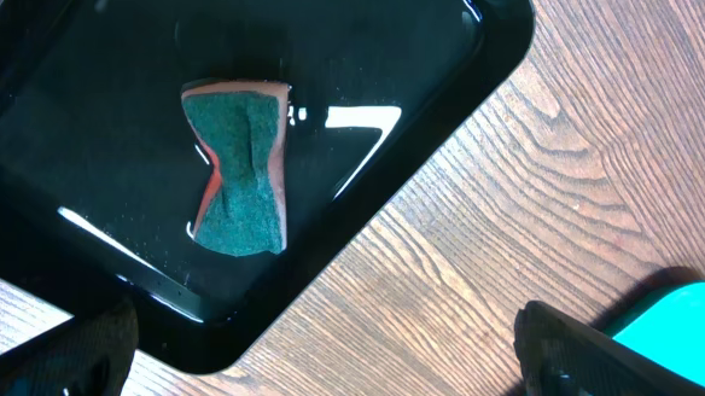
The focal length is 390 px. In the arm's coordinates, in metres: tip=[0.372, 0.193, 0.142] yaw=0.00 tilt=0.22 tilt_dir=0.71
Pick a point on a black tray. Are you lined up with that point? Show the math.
Black tray: pixel (459, 94)
Where the gripper would land: (285, 161)
Error right in the image ≈ 0.095 m
Error up in the image ≈ 0.040 m
Image right, in the arm's axes = (cos(yaw), sin(yaw)) = (cos(0.00), sin(0.00)) = (1.000, 0.000)
Image up, in the arm's axes = (-sin(yaw), cos(yaw)) = (0.000, 1.000)
Move = error right × image right + error up × image up = 0.095 × (1.000, 0.000) + 0.040 × (0.000, 1.000) = (0.095, 0.040) m
Target = tip + move = (0.372, 0.193) + (0.095, 0.040) = (0.467, 0.233) m
Distance to move = √(0.095² + 0.040²) = 0.103 m
Lined up (within 0.02 m)? 0.103 ≥ 0.02, so no
